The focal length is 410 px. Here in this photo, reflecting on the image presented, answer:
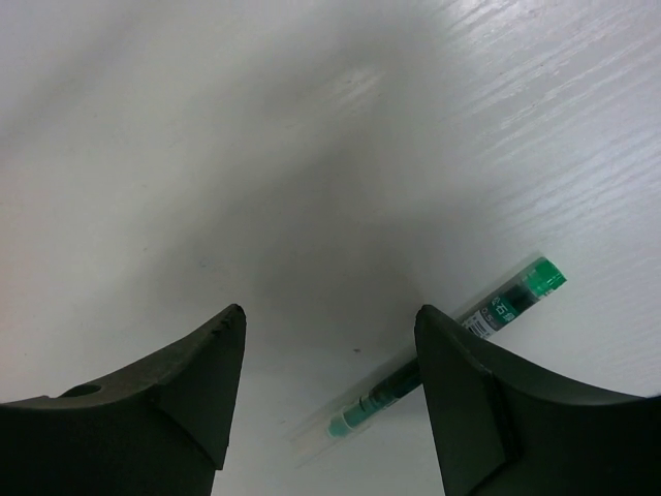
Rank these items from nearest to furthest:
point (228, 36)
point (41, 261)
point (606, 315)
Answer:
point (228, 36) < point (606, 315) < point (41, 261)

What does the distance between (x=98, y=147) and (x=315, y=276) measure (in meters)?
0.088

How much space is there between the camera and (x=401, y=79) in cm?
11.7

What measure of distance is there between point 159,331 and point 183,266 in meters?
0.036

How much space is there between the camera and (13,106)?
13.7 cm

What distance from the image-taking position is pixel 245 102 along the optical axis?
0.126 m

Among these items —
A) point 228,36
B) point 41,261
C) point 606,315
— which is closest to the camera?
point 228,36

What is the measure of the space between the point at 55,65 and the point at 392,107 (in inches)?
4.28

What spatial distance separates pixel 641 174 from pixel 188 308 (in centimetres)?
16.2

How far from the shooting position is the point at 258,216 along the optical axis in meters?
0.141

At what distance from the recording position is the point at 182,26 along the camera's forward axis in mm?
119

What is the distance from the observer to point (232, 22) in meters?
0.117

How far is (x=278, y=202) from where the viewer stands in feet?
0.453

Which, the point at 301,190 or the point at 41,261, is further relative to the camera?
the point at 41,261

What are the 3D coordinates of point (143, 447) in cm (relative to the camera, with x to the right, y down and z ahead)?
(-3.3, 3.4, 6.9)

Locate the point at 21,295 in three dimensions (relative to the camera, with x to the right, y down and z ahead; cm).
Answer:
(-13.5, 1.9, 17.2)

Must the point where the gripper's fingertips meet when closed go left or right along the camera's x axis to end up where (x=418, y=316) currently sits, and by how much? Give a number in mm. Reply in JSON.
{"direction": "right", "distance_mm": 32}

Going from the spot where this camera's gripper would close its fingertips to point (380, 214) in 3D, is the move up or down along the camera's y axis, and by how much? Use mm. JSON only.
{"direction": "up", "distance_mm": 35}

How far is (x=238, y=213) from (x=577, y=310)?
123 mm

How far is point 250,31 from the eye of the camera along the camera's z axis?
0.117 meters

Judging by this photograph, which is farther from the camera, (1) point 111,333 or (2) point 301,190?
(1) point 111,333

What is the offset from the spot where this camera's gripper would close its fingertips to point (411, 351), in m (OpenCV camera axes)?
(0.031, 0.016, 0.008)

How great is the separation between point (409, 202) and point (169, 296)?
0.330 ft

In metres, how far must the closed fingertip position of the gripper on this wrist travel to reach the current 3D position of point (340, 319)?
0.008

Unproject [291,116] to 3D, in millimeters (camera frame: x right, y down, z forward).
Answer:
(-14, -42, 126)

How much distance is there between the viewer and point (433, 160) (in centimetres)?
12.5
